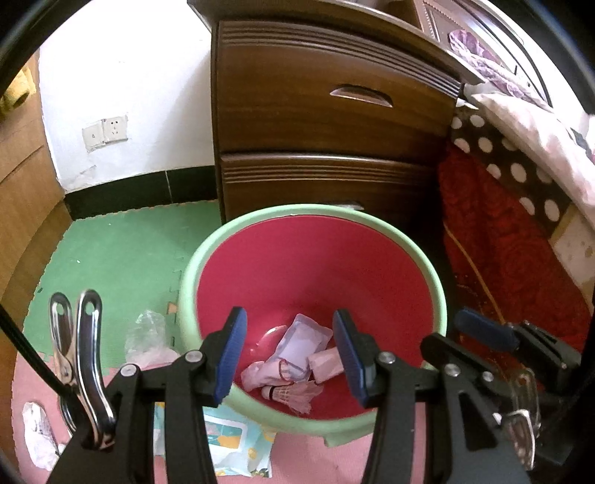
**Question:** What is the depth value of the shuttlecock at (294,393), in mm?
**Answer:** About 289 millimeters from the camera.

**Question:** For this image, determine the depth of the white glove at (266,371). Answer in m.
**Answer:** About 0.306 meters.

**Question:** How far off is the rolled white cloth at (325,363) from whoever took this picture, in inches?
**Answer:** Estimated at 13.0 inches.

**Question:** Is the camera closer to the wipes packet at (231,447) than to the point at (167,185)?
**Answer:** yes

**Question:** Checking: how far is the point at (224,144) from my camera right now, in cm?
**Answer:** Looks like 26.6 centimeters.

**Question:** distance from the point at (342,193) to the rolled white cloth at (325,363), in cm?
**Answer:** The distance is about 27.8 centimeters.

